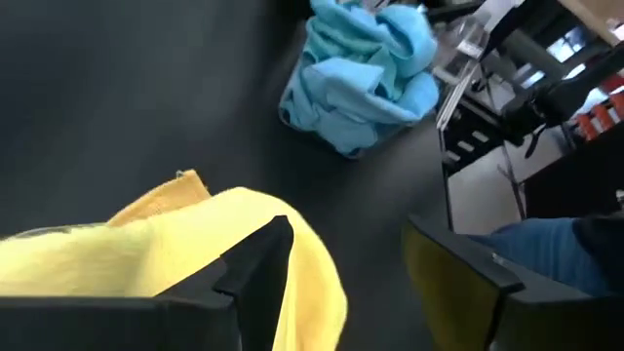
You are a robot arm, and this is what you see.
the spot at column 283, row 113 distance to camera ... 43.7 cm
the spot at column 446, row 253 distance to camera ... 7.6 cm
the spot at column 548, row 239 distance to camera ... 72.9 cm
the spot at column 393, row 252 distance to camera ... 41.3 cm
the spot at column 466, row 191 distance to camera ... 202.9 cm
